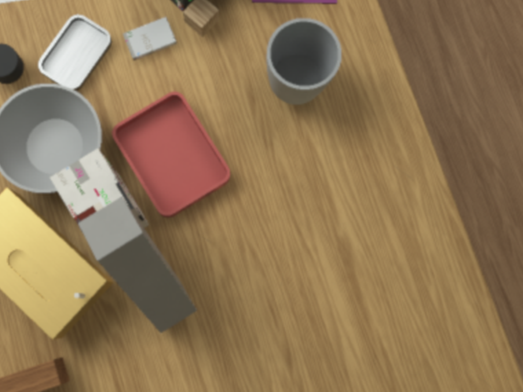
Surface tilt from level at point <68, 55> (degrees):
0
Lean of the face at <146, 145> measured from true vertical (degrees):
90
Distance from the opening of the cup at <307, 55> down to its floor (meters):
0.08
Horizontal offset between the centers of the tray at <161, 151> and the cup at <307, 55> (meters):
0.17
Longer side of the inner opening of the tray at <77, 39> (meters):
0.07
